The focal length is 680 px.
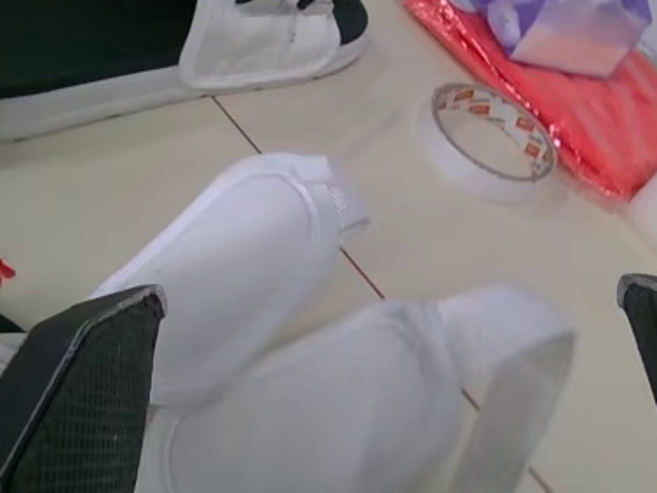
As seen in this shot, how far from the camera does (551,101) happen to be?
393 millimetres

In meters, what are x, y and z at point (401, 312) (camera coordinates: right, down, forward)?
(0.015, 0.014, 0.143)

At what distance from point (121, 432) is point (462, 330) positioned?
0.077 metres

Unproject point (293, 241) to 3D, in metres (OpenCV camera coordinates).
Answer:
(-0.009, -0.001, 0.173)

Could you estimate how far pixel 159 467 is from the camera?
147 millimetres

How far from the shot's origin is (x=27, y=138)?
0.261 meters

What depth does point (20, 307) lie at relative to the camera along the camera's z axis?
0.218 metres

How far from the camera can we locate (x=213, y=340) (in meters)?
0.157

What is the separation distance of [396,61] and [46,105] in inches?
8.15

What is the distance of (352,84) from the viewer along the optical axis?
36.5 cm

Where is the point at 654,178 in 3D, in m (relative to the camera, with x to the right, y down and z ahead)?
(0.180, -0.037, 0.371)

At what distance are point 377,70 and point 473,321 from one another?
26.7cm

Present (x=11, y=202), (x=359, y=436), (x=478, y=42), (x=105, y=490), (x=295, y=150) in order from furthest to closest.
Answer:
(x=478, y=42)
(x=295, y=150)
(x=11, y=202)
(x=359, y=436)
(x=105, y=490)

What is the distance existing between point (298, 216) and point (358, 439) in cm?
6.0

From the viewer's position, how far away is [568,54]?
413 millimetres

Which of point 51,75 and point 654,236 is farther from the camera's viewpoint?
point 654,236

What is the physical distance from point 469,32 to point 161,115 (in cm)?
21.0

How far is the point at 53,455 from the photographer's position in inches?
2.65

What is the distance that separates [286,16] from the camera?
0.306 metres

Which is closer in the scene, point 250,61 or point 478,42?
point 250,61

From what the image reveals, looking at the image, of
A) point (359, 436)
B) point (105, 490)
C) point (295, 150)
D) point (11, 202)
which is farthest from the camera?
point (295, 150)

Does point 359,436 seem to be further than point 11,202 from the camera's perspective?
No

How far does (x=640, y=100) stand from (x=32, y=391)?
1.452 feet
